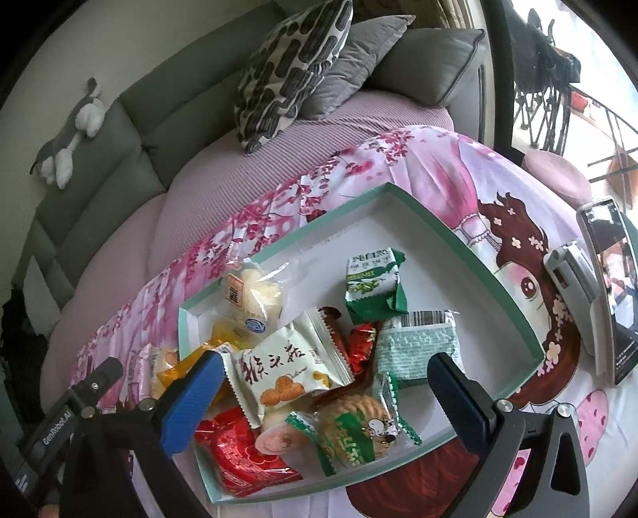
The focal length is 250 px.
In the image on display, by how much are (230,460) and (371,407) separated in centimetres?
11.4

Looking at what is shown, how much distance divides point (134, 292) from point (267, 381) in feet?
1.662

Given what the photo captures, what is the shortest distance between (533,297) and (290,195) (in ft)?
1.099

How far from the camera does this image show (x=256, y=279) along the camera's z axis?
0.721 ft

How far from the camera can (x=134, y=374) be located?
23.4cm

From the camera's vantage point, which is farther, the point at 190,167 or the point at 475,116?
the point at 190,167

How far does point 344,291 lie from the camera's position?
233 millimetres

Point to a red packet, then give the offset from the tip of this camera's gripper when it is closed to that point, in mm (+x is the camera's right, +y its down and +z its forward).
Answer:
(239, 454), offset (-65, 96, 15)

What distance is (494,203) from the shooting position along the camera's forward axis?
0.220m

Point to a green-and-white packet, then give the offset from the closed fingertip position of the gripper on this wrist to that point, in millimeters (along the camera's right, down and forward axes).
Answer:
(375, 287), offset (35, -32, 39)

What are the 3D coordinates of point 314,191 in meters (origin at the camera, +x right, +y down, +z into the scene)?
(-0.013, -0.130, 0.337)

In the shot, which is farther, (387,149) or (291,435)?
(387,149)

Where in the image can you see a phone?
[610,287]

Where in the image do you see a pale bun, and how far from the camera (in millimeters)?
(251,291), 210 millimeters

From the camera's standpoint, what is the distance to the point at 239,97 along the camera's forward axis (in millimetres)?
439

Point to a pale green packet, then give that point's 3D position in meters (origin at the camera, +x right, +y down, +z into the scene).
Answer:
(419, 347), at (0.066, 0.046, 0.156)

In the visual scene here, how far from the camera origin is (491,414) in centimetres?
5.7

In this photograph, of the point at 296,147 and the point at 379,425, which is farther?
the point at 296,147

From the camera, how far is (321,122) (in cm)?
43.5

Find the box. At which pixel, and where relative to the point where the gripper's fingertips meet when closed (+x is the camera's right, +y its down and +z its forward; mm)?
(455, 243), offset (116, -70, 64)

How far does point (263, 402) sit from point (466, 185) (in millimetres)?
309

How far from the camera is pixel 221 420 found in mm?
159

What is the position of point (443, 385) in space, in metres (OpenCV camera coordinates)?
(0.049, 0.043, 0.086)
